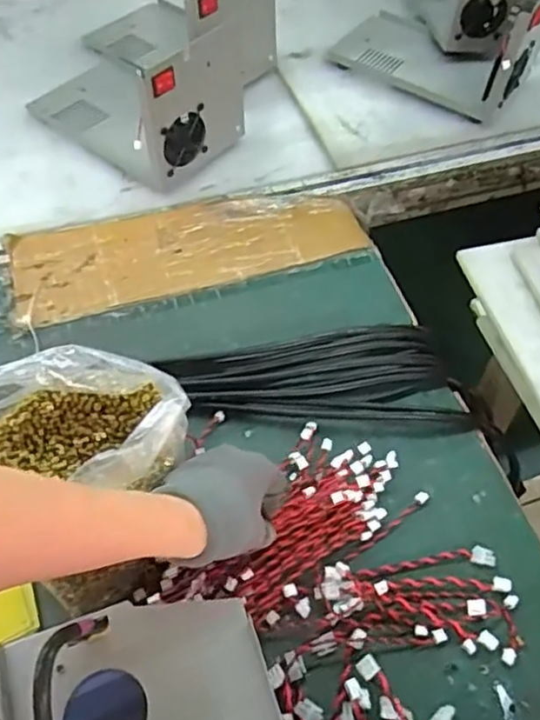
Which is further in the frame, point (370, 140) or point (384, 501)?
point (370, 140)

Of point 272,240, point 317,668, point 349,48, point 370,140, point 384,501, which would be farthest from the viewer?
point 349,48

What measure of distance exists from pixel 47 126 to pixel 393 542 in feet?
2.315

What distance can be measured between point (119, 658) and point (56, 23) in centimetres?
97.8

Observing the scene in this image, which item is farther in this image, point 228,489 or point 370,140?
point 370,140

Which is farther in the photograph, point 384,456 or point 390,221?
point 390,221

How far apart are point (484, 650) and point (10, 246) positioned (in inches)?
25.17

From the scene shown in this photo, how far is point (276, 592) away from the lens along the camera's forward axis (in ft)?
1.816

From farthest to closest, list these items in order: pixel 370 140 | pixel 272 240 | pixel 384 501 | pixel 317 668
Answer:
pixel 370 140, pixel 272 240, pixel 384 501, pixel 317 668

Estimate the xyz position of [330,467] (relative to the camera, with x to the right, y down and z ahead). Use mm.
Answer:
(57, 100, 614)

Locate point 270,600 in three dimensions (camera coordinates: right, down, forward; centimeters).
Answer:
(0.0, 19.7, 55.0)

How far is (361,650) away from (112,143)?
2.238 feet

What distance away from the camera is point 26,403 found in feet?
1.785

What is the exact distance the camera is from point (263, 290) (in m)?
0.754

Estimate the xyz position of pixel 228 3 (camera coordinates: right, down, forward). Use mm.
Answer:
(-53, -450, 810)

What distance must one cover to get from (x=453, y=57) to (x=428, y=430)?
0.610 meters

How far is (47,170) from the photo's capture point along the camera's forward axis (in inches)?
33.42

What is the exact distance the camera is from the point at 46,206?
0.813 meters

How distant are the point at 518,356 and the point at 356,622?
282 millimetres

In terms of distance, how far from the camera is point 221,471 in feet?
1.622

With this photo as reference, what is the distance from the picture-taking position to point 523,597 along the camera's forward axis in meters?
0.553

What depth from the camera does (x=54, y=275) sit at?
29.48 inches

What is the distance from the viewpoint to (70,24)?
3.406 ft
